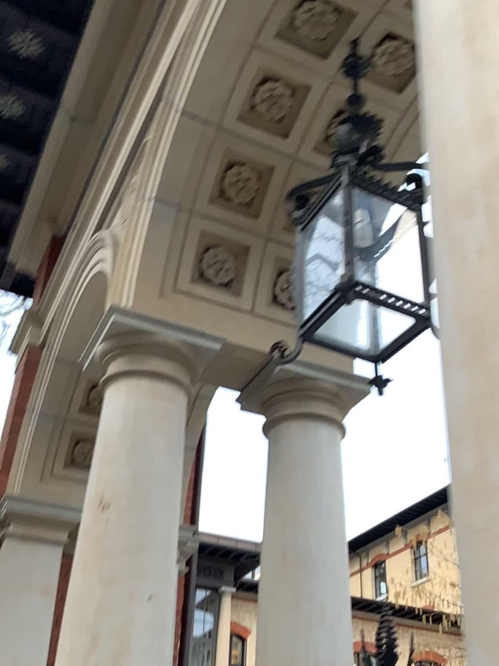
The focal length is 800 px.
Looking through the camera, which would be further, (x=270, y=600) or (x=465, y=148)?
(x=270, y=600)

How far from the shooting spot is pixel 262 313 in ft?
11.6

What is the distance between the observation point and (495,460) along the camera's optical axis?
862mm

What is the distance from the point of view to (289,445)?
130 inches

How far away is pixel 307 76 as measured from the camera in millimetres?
3366

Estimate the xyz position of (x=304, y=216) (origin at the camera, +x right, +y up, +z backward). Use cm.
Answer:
(19, 40, -277)

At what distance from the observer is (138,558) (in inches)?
108

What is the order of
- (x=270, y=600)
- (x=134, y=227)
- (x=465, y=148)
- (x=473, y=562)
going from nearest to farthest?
1. (x=473, y=562)
2. (x=465, y=148)
3. (x=270, y=600)
4. (x=134, y=227)

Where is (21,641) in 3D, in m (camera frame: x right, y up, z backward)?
(-1.28, -1.74, -4.50)

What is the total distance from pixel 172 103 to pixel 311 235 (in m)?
1.08

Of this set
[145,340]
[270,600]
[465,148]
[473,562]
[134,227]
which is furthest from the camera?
[134,227]

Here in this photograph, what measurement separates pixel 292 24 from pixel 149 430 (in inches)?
66.5

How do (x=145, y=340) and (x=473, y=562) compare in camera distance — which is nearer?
(x=473, y=562)

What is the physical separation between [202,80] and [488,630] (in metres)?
2.90

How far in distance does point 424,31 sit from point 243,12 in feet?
6.10

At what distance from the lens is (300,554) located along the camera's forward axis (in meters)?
3.02

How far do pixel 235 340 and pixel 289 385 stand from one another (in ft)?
0.98

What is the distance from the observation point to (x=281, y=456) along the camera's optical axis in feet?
10.8

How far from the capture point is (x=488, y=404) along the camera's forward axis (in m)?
0.90

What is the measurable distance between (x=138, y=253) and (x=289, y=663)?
1745mm

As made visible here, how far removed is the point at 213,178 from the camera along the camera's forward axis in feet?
11.5

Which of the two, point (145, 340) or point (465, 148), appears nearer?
point (465, 148)

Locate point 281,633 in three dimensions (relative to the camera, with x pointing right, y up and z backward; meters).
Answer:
(0.12, -1.10, -2.88)
